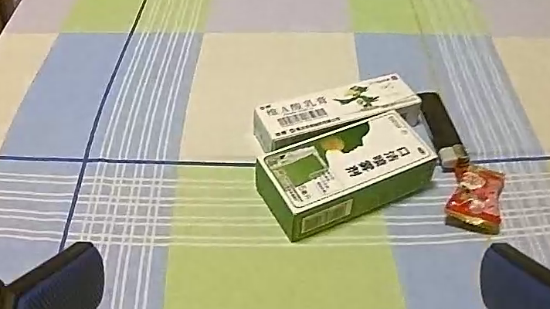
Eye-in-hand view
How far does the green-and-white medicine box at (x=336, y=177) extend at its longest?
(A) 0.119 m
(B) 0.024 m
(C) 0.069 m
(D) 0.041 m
(A)
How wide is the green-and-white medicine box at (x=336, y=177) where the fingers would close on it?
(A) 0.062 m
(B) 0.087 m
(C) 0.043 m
(A)
